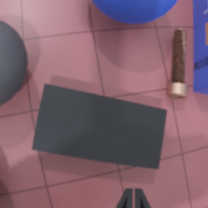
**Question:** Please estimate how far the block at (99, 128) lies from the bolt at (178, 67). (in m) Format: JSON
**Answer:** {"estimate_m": 0.074}

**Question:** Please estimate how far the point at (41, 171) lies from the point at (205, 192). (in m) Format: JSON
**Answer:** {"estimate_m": 0.125}

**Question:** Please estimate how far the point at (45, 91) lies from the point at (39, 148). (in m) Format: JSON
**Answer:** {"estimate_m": 0.032}

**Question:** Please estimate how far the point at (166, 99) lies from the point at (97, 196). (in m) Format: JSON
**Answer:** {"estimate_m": 0.085}

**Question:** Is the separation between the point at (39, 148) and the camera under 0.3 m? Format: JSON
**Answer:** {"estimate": true}

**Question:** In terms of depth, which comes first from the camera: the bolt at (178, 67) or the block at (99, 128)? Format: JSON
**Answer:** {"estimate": "block"}

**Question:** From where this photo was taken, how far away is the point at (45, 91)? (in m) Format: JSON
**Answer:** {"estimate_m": 0.136}

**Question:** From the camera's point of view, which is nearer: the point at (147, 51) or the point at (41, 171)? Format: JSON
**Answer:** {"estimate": "point at (41, 171)"}

